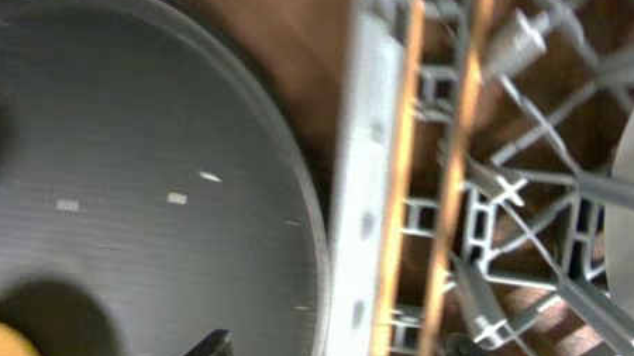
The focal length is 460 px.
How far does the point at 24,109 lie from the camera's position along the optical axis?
12.00 inches

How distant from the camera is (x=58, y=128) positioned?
301 millimetres

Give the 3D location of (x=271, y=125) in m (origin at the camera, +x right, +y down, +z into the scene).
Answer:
(-0.026, -0.030, 0.267)

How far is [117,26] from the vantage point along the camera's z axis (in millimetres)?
285

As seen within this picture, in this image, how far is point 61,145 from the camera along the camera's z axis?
30.1cm

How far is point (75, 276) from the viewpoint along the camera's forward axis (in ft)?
1.008

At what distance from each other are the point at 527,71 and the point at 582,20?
0.034m

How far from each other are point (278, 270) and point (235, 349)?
60mm

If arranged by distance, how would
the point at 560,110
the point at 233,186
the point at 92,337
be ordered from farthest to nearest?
the point at 92,337 → the point at 233,186 → the point at 560,110

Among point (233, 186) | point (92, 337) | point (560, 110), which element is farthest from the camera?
point (92, 337)

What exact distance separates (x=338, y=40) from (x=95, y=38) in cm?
15.4

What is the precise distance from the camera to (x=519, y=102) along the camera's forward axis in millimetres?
225

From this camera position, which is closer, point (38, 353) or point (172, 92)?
point (172, 92)

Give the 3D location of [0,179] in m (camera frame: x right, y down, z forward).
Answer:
(-0.214, 0.001, 0.313)

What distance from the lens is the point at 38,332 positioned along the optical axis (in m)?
0.317

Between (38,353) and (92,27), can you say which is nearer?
(92,27)

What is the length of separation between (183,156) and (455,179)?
16.1cm

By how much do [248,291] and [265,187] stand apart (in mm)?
66

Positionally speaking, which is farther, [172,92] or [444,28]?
[172,92]

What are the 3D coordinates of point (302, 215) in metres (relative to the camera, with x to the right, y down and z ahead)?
(-0.009, 0.023, 0.270)

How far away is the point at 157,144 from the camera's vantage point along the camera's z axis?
0.940 ft

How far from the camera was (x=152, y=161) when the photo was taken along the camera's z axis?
0.945ft

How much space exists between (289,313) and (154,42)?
7.23 inches
